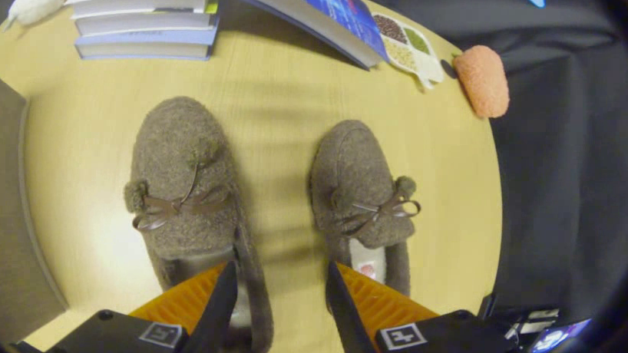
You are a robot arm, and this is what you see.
Input: From the viewpoint of this shot, is pixel [155, 110] under 0.3 metres away?
Output: Yes.
Input: Quick one: depth of pixel [178, 320] (metres)? Leave out the unit.
Output: 0.073
Input: Camera distance of pixel [209, 81] (metres)? Leave out the unit.
Output: 0.230
Input: Pixel [209, 81] to pixel [133, 261], how far (metres)? Leave out the unit.
Output: 0.215
